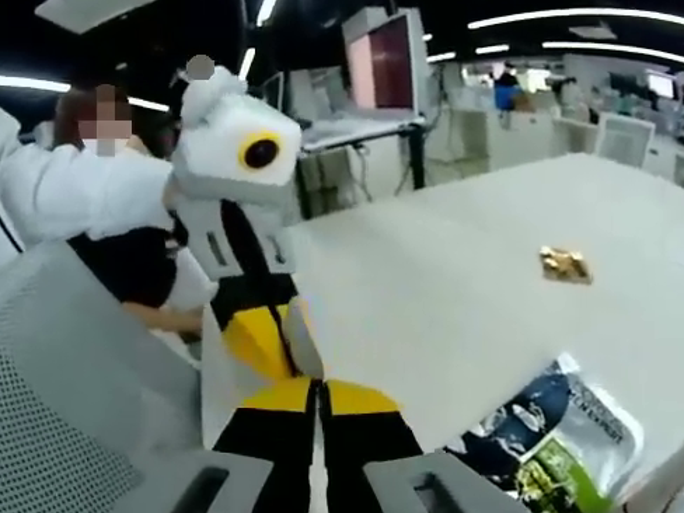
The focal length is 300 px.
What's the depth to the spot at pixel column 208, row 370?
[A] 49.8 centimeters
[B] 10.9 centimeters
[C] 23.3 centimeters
C
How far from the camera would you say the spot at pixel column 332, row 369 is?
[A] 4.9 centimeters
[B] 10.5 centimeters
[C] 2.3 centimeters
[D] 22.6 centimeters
D
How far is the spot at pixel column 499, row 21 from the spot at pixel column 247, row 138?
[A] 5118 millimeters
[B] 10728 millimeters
A
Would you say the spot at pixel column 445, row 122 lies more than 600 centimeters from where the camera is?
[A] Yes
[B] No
B
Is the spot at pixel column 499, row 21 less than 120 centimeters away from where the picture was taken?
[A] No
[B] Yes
A
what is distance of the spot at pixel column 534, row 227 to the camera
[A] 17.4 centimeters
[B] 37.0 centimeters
B
